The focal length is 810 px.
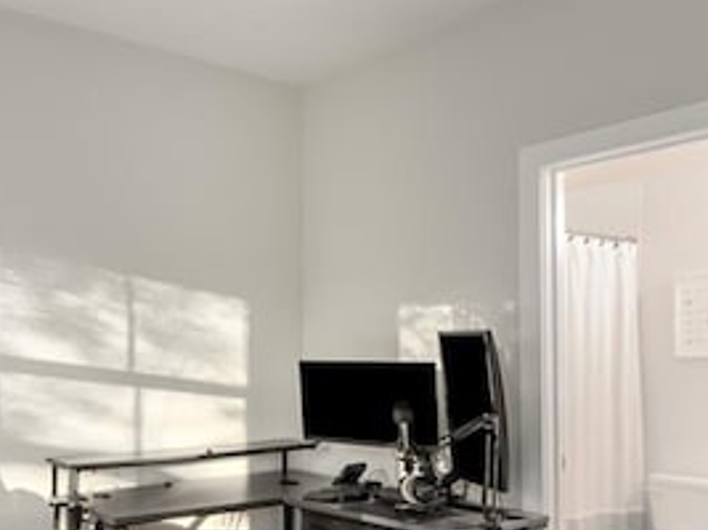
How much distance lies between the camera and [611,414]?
183 inches

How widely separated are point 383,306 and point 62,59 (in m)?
1.83

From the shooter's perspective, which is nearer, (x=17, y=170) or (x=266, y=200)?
(x=17, y=170)

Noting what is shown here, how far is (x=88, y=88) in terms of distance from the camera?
11.7 feet

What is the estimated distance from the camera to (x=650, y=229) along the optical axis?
4990 mm

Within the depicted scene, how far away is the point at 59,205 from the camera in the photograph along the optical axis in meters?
3.38

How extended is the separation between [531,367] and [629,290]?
67.9 inches

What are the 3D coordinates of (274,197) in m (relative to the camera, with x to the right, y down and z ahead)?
(-0.43, -0.34, 4.31)

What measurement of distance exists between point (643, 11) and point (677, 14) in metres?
0.13

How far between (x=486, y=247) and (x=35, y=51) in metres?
2.06

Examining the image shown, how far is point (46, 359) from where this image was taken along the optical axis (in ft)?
10.7

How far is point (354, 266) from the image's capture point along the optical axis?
4120mm

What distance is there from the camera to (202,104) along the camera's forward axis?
159 inches

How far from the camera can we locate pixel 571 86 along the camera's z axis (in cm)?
339

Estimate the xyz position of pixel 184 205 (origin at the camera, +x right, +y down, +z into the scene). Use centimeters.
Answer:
(-82, -29, 390)

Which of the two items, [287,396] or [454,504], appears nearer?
[454,504]

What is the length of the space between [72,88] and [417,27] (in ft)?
4.95

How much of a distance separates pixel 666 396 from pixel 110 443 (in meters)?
3.05

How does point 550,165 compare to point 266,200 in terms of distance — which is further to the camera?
point 266,200

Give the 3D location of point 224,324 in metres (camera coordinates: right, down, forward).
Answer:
(-0.65, 0.29, 4.00)

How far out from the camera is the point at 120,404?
3499mm
